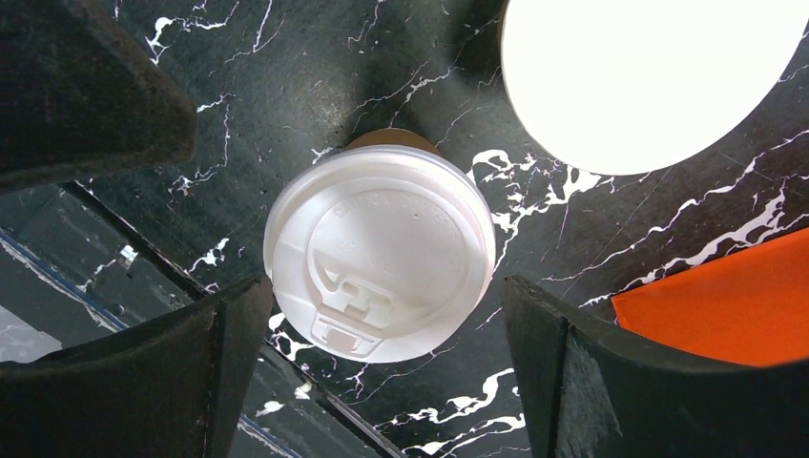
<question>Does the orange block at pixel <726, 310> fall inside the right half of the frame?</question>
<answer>yes</answer>
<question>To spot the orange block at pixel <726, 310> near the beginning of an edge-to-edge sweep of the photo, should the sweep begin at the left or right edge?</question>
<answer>right</answer>
